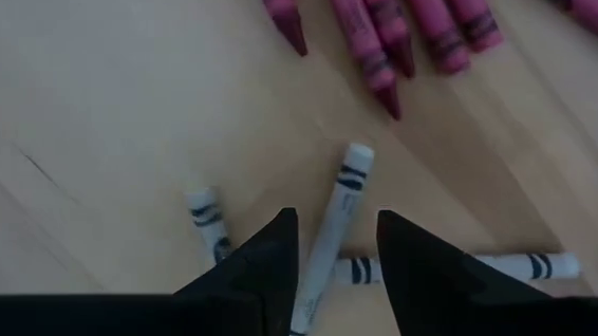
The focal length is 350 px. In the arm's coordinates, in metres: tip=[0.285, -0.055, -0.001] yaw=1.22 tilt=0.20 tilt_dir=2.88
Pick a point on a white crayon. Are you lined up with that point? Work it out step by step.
White crayon: at (333, 223)
Spot straight below the gripper: (342, 213)
Offset right in the image ≈ -0.003 m
Offset up in the image ≈ -0.004 m
Image right, in the arm's axes = (cos(yaw), sin(yaw)) = (cos(1.22), sin(1.22)) = (0.344, 0.939)
Image up, in the arm's axes = (-sin(yaw), cos(yaw)) = (-0.939, 0.344)
Move = offset right * image right + offset up * image up = -0.003 * (0.344, 0.939) + (-0.004) * (-0.939, 0.344) = (0.003, -0.004) m
New position = tip + move = (0.285, -0.055) + (0.003, -0.004) = (0.288, -0.059) m
Distance to move = sqrt(0.003^2 + (-0.004)^2) = 0.005 m
Lined up (within 0.02 m)? 0.005 < 0.02, so yes
